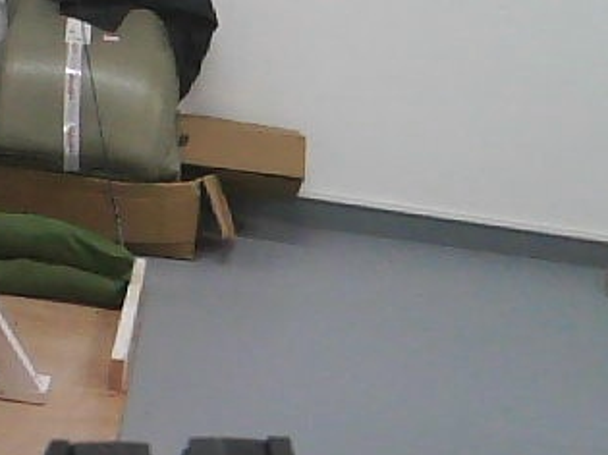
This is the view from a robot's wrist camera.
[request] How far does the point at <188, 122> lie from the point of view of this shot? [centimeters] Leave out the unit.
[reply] 320.6
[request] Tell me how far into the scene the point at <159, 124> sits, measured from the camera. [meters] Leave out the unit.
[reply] 2.869
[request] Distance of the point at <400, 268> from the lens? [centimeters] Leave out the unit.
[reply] 330.3
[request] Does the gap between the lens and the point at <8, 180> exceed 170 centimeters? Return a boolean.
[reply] True
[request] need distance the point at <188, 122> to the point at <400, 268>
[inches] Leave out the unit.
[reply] 34.4
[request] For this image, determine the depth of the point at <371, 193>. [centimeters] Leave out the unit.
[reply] 357.1
